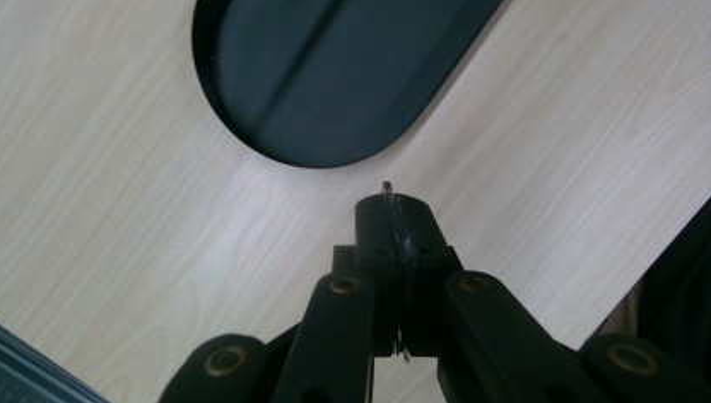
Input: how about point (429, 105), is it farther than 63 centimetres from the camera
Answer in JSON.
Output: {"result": false}
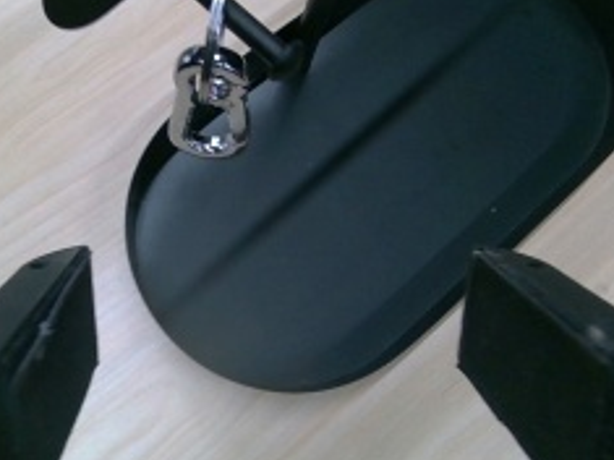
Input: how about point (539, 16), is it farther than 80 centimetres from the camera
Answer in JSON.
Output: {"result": false}
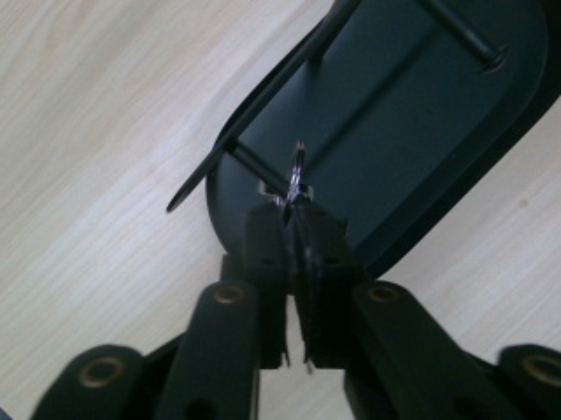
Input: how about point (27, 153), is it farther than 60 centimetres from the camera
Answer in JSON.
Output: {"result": false}
